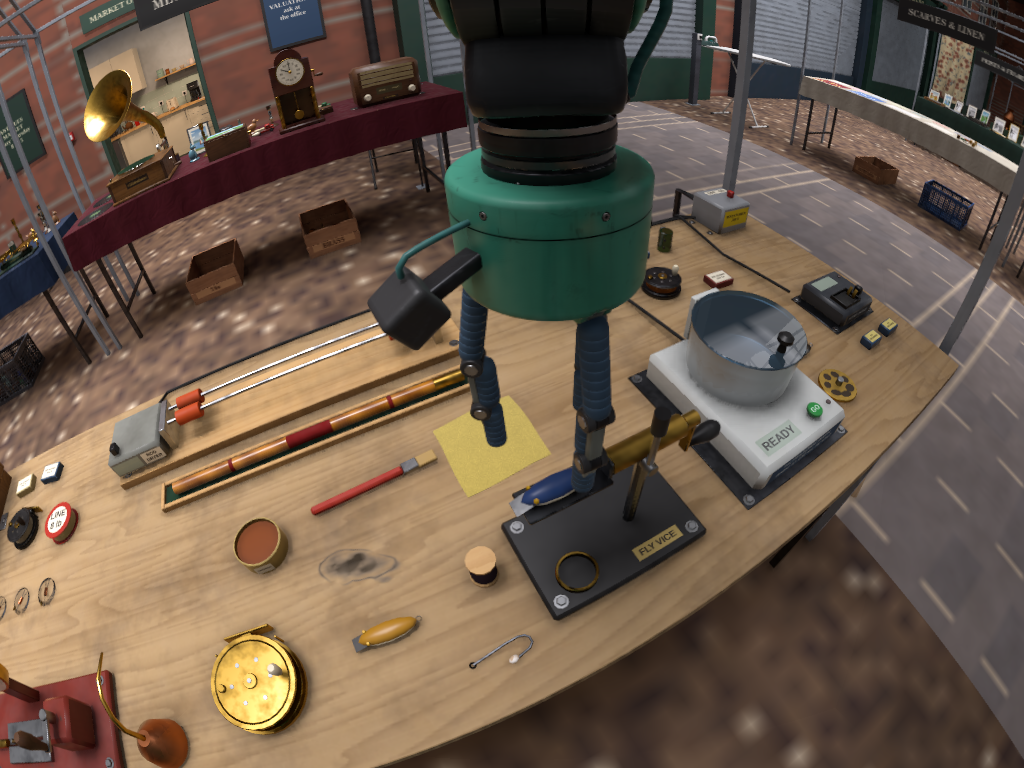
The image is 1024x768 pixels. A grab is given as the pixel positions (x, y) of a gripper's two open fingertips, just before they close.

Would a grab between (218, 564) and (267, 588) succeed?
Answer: No

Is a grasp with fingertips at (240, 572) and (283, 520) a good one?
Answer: Yes

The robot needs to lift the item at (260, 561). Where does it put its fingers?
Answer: [[240, 573], [286, 523]]

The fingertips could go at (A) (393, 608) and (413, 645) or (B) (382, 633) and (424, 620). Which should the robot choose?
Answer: A

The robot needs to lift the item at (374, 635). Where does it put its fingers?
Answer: [[378, 618], [391, 652]]

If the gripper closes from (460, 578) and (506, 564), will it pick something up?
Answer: Yes

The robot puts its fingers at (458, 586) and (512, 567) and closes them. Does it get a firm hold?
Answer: Yes

